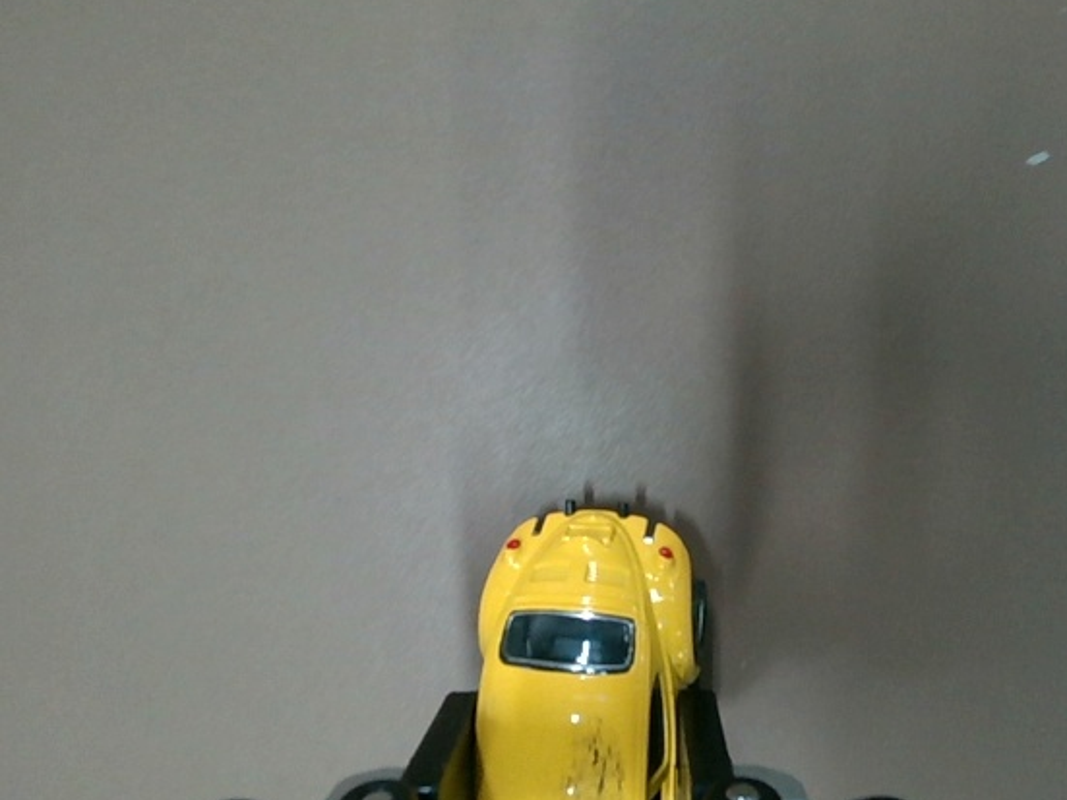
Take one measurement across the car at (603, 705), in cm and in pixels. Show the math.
Real size ≈ 3.8 cm
Edges: (479, 701), (675, 708)
Size in the image = sqrt((675 - 479)^2 + (708 - 701)^2) = 196 px
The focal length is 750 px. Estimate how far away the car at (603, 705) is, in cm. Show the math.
Distance from the camera = focal length * real size / size in the image = 750 * 3.8 / 196 = 14.5 cm
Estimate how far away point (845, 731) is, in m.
0.166
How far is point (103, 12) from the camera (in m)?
0.161
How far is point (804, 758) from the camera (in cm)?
16.8
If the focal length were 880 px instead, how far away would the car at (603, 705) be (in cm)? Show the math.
Distance from the camera = focal length * real size / size in the image = 880 * 3.8 / 196 = 17.1 cm
